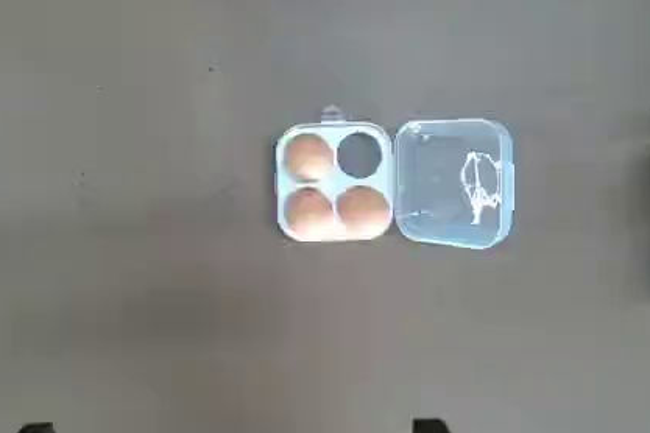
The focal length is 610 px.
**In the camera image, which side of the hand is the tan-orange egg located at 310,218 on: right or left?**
right

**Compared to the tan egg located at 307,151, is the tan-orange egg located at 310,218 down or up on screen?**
down

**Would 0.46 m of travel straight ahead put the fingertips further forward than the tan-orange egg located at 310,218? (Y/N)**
Y

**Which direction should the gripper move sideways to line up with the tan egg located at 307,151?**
right

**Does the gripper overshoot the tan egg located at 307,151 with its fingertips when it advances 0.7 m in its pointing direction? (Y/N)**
Y

